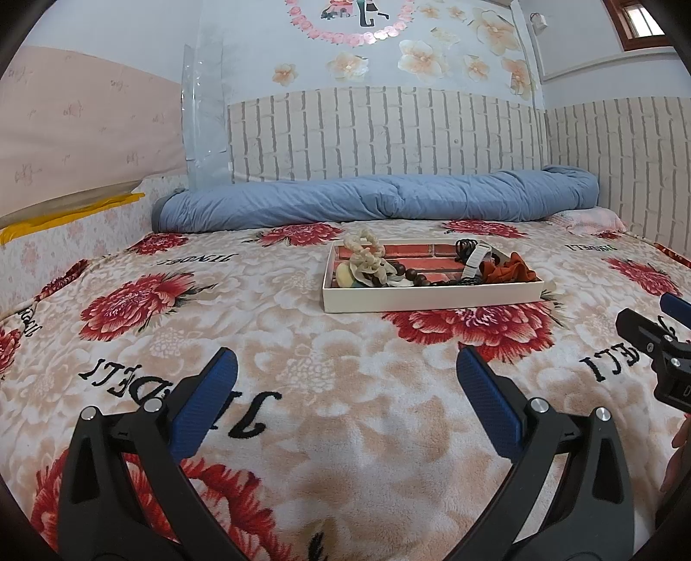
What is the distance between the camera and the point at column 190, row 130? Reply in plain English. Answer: Depth: 109.7 centimeters.
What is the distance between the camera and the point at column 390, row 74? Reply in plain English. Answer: Depth: 105.2 centimeters.
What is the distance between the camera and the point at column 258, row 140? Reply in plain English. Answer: Depth: 118.8 centimeters.
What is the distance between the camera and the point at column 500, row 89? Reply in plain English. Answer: Depth: 102.8 centimeters.
